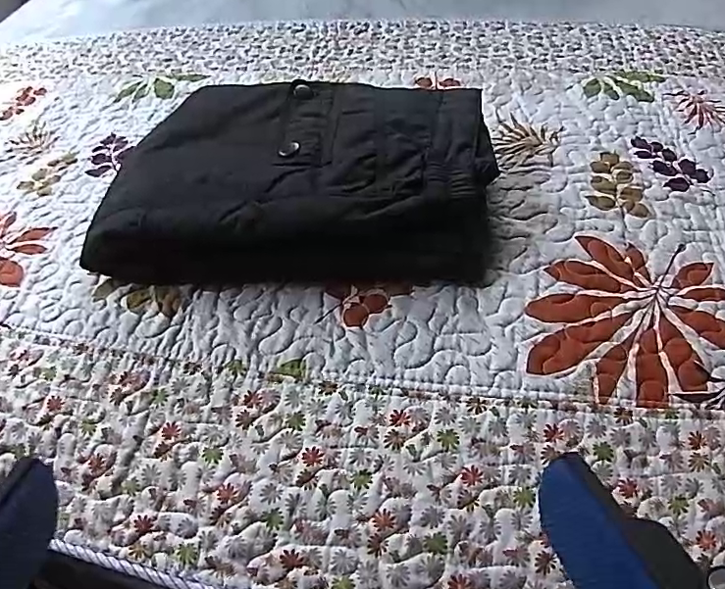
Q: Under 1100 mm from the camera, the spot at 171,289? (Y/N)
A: Y.
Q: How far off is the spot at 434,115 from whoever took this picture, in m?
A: 0.516 m.
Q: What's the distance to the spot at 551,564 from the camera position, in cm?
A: 31.2 cm.
